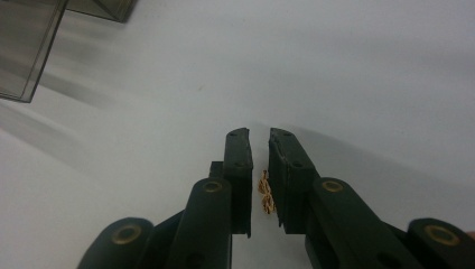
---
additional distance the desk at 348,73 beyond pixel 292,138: 0.03 metres.
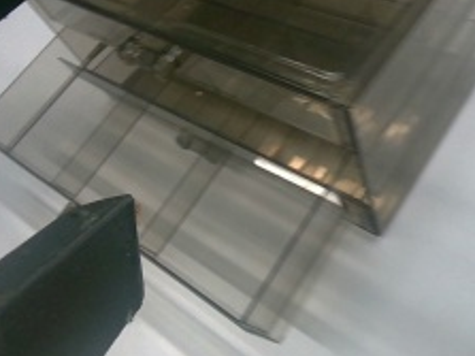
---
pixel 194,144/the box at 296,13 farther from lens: Pixel 194,144.
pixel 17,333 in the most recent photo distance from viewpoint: 0.06 metres.
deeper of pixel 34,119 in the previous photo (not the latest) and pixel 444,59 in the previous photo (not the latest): Pixel 34,119 in the previous photo (not the latest).
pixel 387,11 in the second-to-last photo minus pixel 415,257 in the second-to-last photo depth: 0.07 metres.
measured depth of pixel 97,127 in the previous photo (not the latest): 0.15 metres.
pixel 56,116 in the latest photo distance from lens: 0.38 metres.
